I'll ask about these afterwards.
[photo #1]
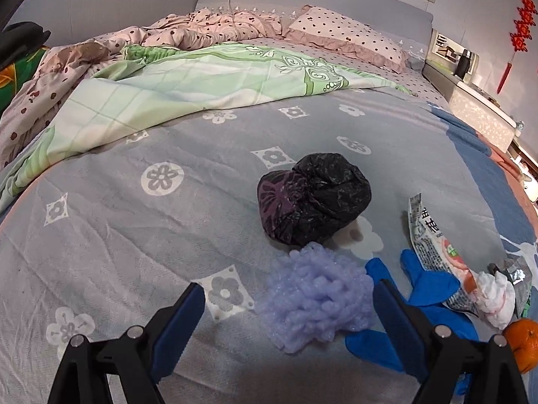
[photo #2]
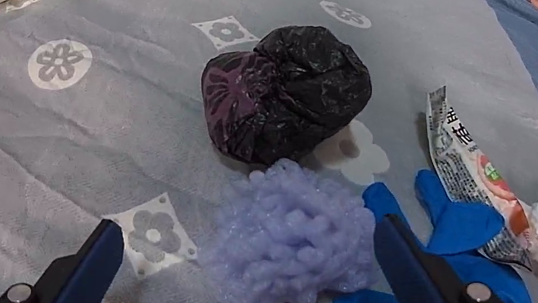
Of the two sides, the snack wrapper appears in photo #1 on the right.
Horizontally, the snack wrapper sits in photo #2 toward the right.
